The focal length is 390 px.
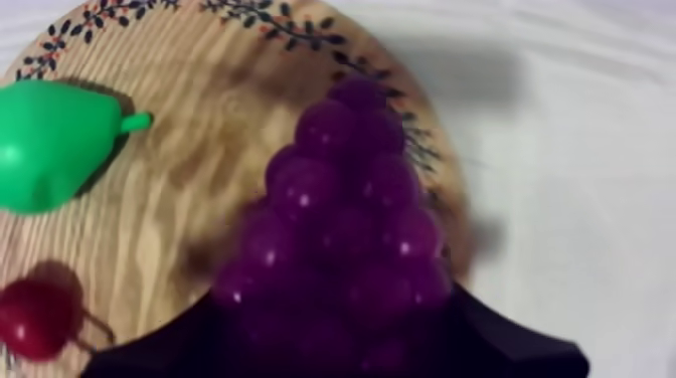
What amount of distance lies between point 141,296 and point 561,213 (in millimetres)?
240

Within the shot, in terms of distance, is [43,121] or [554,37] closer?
[43,121]

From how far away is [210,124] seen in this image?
0.18m

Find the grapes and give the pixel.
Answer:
(347, 241)

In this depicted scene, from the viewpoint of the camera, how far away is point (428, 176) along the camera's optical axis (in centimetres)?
18.7

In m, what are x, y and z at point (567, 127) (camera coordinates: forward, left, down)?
(0.204, -0.130, -0.037)

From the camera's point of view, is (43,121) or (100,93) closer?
(43,121)

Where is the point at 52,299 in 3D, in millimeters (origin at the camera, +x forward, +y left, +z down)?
(150, 149, 55)

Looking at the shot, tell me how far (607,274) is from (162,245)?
27.0 cm

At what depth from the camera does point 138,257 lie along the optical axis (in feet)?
0.59

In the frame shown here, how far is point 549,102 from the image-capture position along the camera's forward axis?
201mm

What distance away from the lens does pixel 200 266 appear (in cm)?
18.4

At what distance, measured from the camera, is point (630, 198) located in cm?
21.4

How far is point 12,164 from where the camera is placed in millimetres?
118

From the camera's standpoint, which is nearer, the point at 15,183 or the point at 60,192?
the point at 15,183

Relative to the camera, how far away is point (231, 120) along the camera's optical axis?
181 mm

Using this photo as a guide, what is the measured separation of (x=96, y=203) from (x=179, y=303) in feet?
0.23
